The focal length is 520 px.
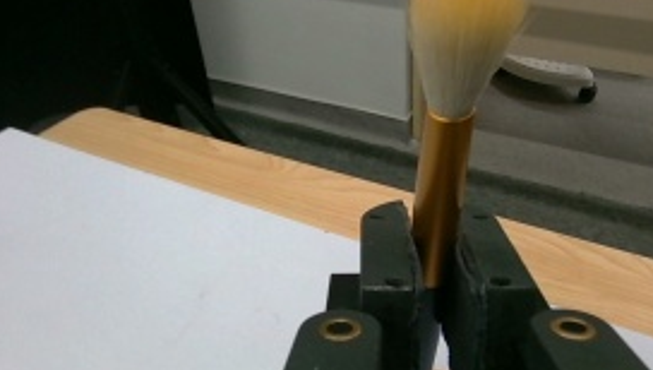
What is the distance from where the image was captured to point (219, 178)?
0.521 m

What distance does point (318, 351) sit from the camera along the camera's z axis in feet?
0.216

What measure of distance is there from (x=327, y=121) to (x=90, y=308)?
55.13 inches

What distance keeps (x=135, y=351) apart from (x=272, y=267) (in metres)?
0.107

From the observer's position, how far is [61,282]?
15.89 inches

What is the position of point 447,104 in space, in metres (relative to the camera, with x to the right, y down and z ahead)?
(0.018, -0.012, 0.078)

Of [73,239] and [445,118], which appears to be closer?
[445,118]

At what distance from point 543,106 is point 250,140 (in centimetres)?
97.0

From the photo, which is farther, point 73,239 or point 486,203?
point 486,203

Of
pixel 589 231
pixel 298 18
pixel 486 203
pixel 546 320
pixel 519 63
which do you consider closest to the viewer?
pixel 546 320

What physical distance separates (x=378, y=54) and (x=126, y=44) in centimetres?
69.1

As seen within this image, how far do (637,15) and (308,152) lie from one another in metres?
0.940

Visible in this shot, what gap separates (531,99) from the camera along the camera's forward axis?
68.47 inches

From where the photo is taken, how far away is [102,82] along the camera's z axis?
57.72 inches

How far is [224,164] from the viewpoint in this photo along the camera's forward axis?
0.540 metres

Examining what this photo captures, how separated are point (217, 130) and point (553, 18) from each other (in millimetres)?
960

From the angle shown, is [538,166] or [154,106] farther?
[154,106]

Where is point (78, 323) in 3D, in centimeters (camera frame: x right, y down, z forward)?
(-16.9, 9.5, 36.9)

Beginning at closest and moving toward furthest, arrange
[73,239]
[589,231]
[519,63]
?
[73,239] < [589,231] < [519,63]

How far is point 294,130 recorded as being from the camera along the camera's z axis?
1.720m

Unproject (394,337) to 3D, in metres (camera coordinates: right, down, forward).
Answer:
(0.011, 0.023, 0.078)

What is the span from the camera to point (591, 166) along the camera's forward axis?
1.415 meters

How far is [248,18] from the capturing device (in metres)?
1.651
